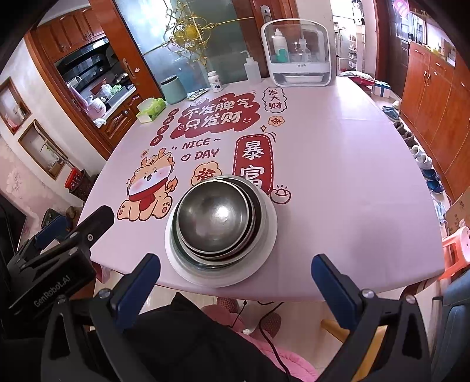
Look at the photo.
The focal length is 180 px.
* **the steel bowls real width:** 5.3 inches
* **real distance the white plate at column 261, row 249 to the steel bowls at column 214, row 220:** 3.7 inches
